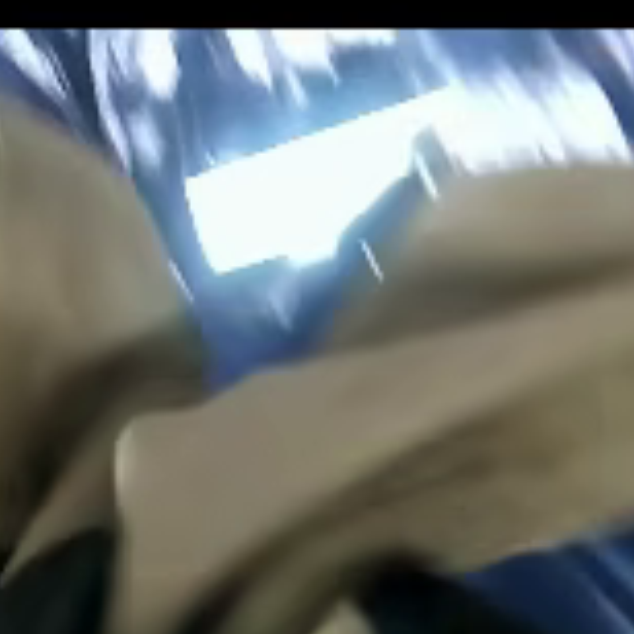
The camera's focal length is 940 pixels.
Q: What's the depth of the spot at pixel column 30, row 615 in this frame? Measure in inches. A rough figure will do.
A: 5 inches
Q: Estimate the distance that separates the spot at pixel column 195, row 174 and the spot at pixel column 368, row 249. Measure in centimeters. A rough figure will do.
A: 4 centimeters
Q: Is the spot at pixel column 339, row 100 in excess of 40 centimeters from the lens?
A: nope
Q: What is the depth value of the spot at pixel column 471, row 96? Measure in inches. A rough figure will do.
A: 7 inches
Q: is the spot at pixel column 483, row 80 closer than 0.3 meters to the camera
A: yep
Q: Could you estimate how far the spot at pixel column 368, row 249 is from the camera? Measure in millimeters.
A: 203 millimeters
